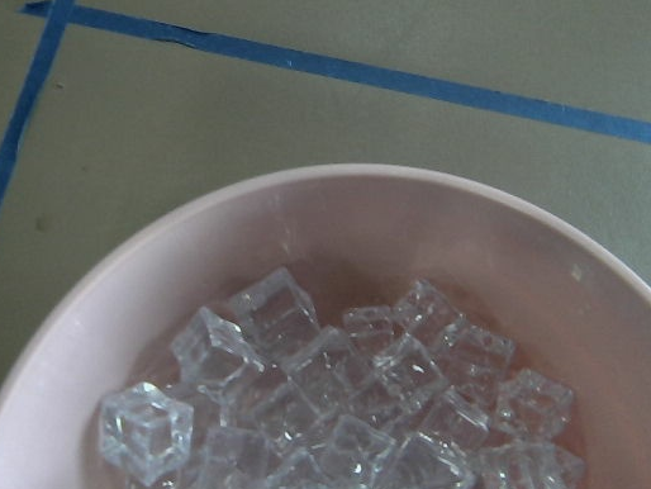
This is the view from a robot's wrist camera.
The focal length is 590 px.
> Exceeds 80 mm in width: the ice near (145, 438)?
no
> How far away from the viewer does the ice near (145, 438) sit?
The depth is 19.4 cm.
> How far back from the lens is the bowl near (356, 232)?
18.7 cm.
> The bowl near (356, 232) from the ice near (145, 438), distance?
Somewhere around 9.7 cm.
